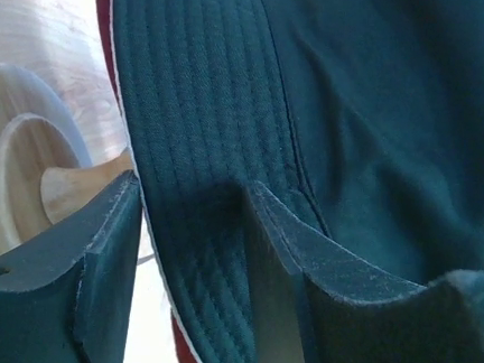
do i go right to grab the black hat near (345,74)?
Answer:
yes
From the tips of the fingers, how far forward along the approach axis is the black hat (centimeters)?
Answer:
4.9 centimetres
Determine the left-right offset of the brim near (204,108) from the fingertips. Report lengths in centimeters.
Answer:
right 0.3 centimetres
Suppose you drive the end effector forward by 1.2 centimetres. Would you still come up short of the brim?
Answer:
yes
